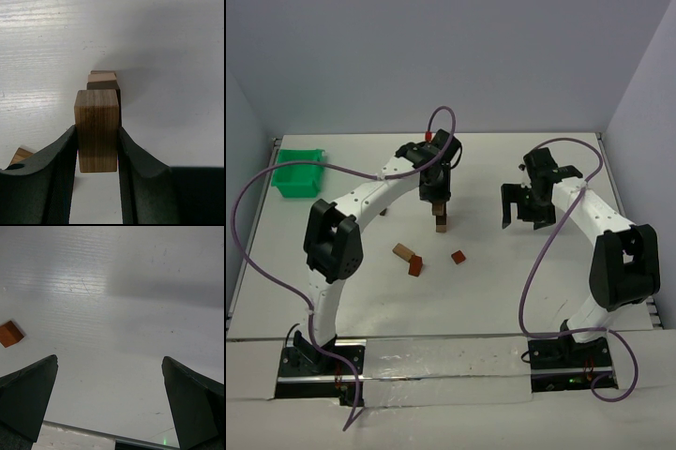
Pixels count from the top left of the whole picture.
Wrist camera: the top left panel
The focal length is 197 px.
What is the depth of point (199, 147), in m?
0.292
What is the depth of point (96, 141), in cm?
14.4
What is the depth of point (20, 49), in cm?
22.3
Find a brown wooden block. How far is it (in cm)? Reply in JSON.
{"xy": [96, 129], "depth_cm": 14.0}
